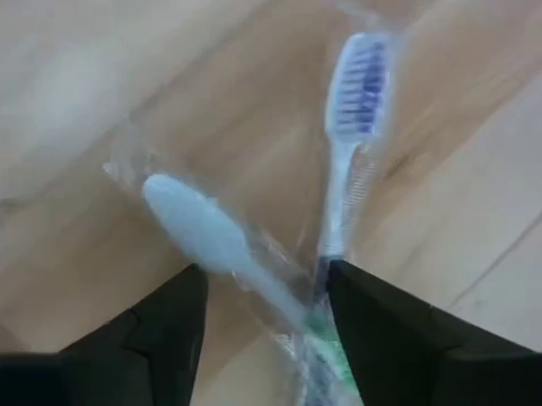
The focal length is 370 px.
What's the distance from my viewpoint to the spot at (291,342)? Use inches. About 4.6 inches.
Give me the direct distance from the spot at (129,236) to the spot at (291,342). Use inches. About 2.4 inches.
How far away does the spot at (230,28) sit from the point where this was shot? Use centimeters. About 10.5 centimeters.
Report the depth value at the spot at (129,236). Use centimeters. About 10.1 centimeters.
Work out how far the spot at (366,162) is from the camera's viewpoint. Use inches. About 4.8 inches.
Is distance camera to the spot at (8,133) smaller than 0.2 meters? Yes.
